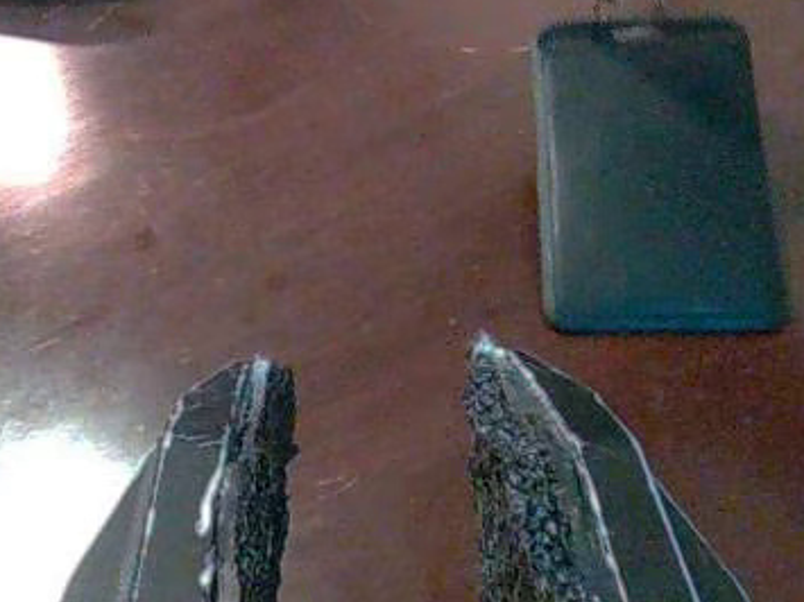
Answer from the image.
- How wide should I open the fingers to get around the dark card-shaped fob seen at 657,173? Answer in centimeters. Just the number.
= 6.4
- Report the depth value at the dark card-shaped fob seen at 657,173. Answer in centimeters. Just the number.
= 26.6
